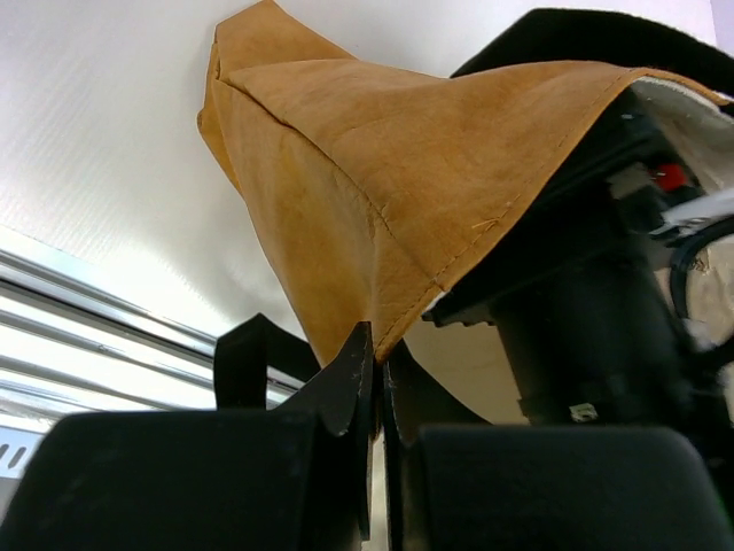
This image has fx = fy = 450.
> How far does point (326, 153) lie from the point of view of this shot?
approximately 16.6 centimetres
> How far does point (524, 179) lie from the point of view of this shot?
approximately 11.8 centimetres
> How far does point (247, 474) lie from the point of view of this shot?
approximately 3.1 centimetres
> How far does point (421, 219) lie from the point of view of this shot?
approximately 12.8 centimetres
